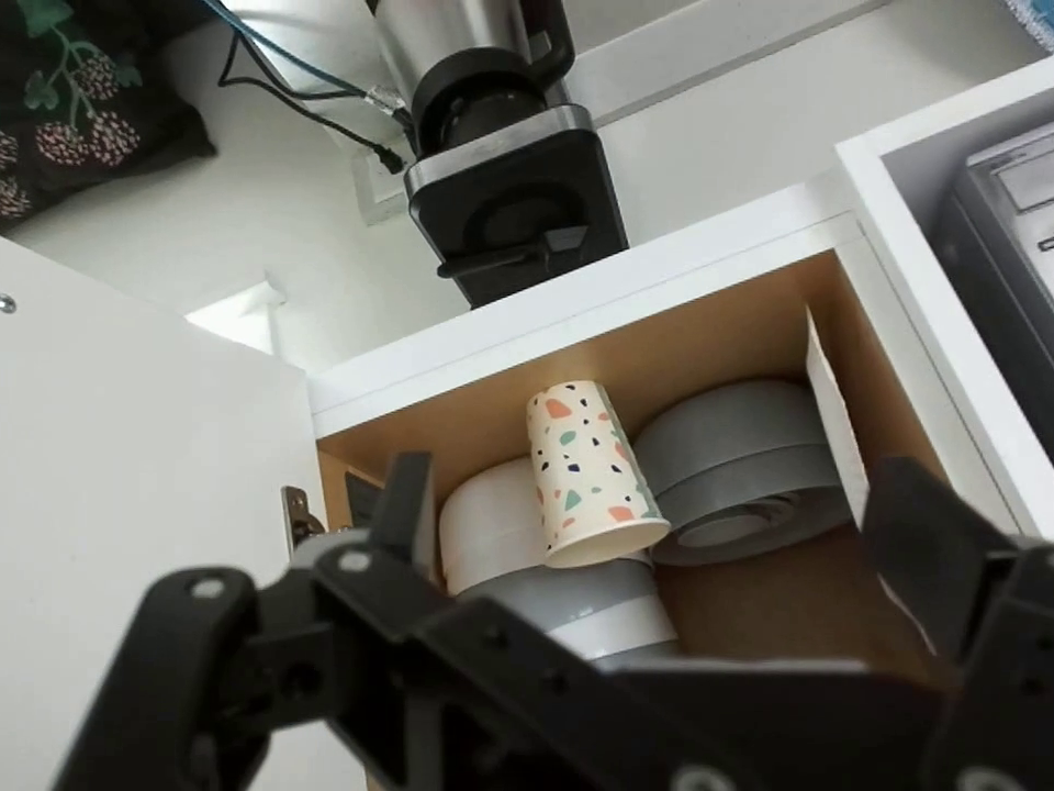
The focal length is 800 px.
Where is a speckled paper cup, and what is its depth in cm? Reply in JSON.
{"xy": [584, 467], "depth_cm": 52.2}
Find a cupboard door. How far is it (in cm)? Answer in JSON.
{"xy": [63, 460], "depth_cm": 34.8}
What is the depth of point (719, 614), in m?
0.732
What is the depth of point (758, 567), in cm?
72.9
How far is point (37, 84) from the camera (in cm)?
109.8
